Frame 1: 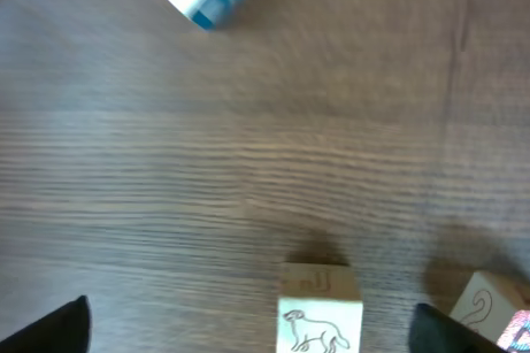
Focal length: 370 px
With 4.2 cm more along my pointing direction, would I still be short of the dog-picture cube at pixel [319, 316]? No
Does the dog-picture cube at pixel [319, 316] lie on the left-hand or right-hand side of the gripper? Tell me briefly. Right!
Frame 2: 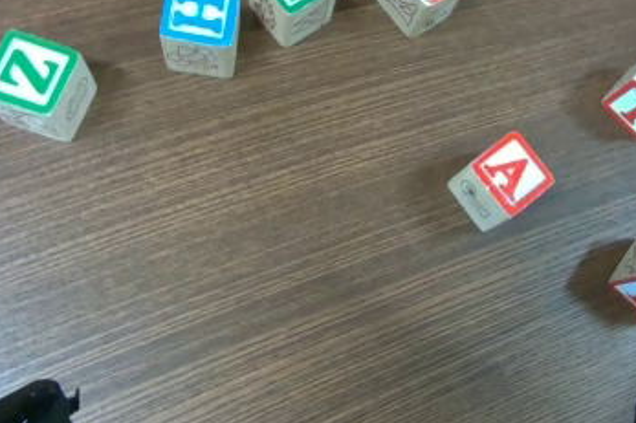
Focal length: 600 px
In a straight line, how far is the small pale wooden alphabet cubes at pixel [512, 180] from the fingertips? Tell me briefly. 18.1 cm, roughly.
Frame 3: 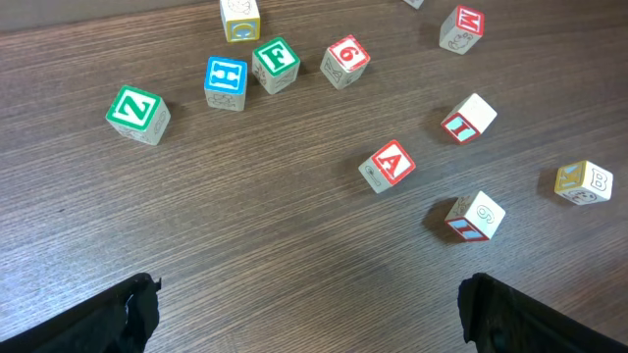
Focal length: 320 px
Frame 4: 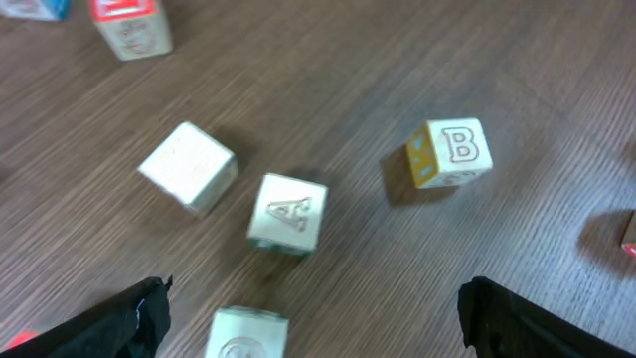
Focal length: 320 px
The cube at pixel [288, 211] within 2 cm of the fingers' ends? No
